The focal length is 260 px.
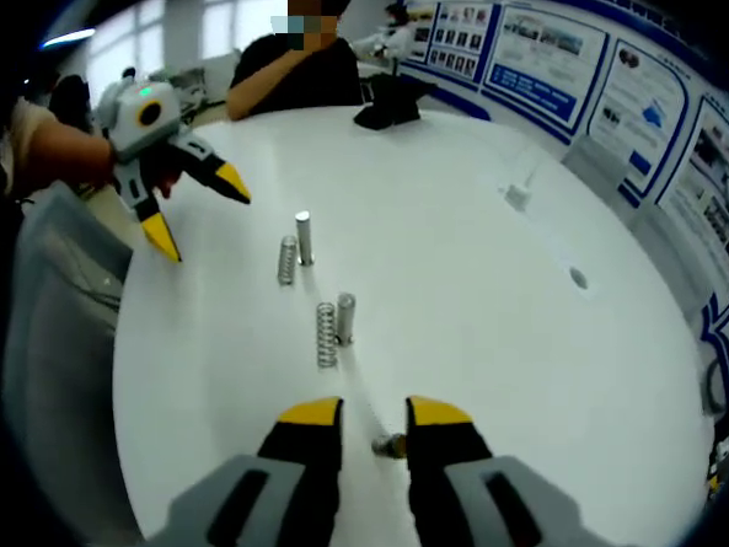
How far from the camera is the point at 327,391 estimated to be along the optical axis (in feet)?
0.58

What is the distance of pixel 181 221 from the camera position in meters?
0.27

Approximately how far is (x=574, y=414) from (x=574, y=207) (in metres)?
0.52

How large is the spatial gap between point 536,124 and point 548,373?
239.0 cm

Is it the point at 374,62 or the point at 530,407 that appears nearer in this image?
the point at 530,407

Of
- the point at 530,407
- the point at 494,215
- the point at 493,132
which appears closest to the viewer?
the point at 530,407

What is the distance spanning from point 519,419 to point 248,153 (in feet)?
1.78

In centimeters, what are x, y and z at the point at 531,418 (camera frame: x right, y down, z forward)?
(14.8, 13.0, 16.8)

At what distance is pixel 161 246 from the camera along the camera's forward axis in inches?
6.19

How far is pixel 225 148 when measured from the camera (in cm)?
41.4

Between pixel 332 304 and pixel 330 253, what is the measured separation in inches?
2.39

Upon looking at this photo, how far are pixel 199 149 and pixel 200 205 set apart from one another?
117mm

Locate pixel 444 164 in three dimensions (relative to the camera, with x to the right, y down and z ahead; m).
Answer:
(0.149, -0.208, 0.441)

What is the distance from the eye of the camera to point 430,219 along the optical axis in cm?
32.2

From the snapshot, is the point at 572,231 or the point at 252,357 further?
the point at 572,231

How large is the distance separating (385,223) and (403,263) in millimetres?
65

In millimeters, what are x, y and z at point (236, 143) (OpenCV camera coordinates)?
(-261, -263, 430)

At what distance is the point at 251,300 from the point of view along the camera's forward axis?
0.22m

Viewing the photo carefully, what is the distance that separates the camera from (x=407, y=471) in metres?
0.14

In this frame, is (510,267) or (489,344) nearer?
(489,344)

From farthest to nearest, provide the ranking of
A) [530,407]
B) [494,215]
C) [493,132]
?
1. [493,132]
2. [494,215]
3. [530,407]

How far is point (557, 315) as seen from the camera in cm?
24.6

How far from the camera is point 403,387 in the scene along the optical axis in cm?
18.5
